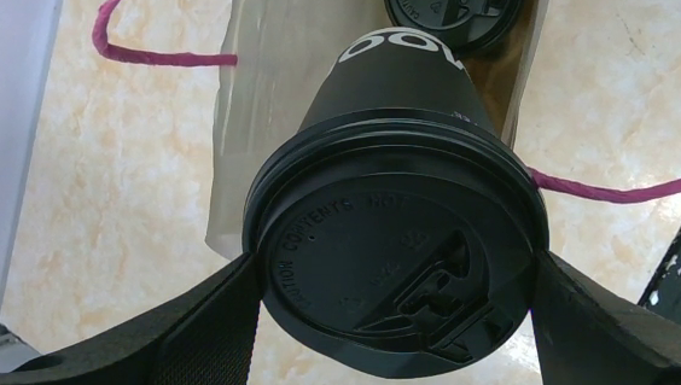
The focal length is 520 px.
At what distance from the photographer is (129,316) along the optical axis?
66.9 cm

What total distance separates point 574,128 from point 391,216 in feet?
1.097

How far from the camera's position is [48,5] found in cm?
67.3

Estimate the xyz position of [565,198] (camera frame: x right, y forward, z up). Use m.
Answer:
(0.189, 0.418, -0.005)

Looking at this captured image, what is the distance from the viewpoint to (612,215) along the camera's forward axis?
1.321 feet

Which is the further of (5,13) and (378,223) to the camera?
(5,13)

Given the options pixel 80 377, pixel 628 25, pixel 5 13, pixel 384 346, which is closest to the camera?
pixel 80 377

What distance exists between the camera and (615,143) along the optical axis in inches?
15.61

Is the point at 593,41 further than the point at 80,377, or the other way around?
the point at 593,41

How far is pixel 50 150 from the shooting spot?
2.301 feet

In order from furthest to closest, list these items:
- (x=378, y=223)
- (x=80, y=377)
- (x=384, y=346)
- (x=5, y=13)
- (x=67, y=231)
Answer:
1. (x=67, y=231)
2. (x=5, y=13)
3. (x=384, y=346)
4. (x=378, y=223)
5. (x=80, y=377)

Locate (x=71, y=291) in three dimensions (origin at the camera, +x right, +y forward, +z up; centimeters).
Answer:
(-34.5, 71.3, -12.9)

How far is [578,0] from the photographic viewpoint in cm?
39.8

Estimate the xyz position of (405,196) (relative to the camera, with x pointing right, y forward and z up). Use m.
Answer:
(0.016, 0.129, -0.001)

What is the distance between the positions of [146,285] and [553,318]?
608 millimetres

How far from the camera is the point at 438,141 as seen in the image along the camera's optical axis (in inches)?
5.03

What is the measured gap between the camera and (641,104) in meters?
0.385

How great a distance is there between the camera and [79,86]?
0.664 metres

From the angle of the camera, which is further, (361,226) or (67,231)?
(67,231)

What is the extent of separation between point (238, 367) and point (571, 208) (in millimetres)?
365

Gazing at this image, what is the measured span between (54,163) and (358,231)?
67.1cm

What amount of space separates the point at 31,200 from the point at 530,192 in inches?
29.52

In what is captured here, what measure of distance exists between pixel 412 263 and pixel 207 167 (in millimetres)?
477
